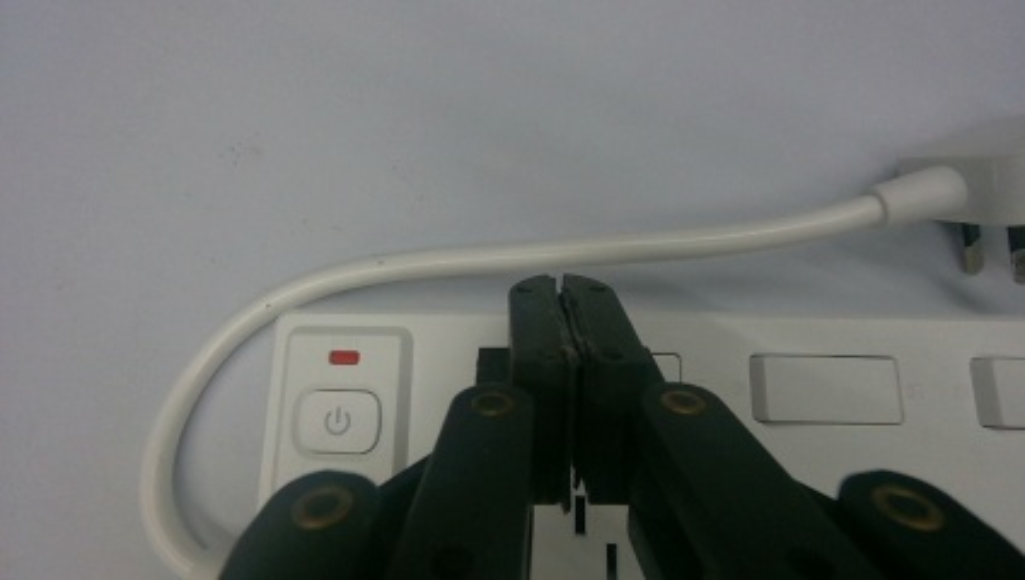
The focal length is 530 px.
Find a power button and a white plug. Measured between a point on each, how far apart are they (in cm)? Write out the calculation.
Power button: at (339, 414), depth ≈ 10.9 cm
White plug: at (985, 151), depth ≈ 10.9 cm
Gap in the image plane ≈ 14.5 cm
Depth gap = 10.9 - 10.9 = 0.0 cm
Distance = √(gap in the image plane² + depth gap²) = √(14.5² + 0.0²) = 14.5 cm
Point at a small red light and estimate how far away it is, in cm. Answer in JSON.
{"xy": [344, 356], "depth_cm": 11.1}
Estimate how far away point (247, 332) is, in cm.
13.7
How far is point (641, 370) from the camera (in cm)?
7.2
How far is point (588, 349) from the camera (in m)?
0.076
